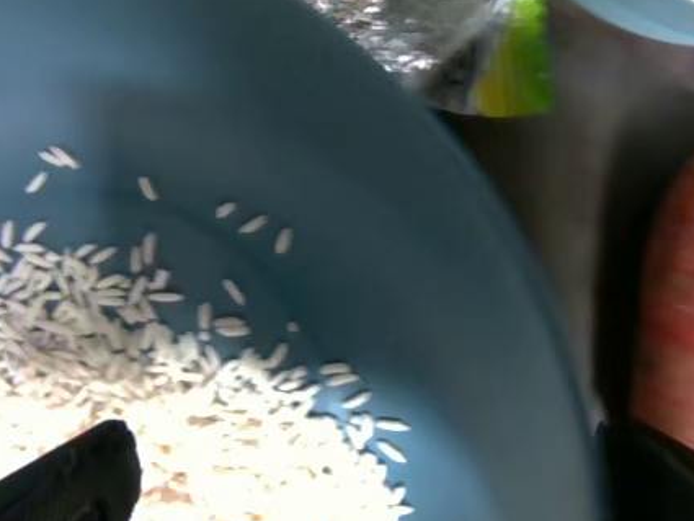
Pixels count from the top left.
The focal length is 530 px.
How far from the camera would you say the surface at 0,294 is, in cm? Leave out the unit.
11.7

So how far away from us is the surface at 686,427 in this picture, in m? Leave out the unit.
0.099

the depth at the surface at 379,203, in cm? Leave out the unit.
10.6

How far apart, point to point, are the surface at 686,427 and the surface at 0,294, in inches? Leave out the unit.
5.7

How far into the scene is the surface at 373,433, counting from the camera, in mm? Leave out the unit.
116

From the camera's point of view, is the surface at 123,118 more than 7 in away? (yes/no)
no

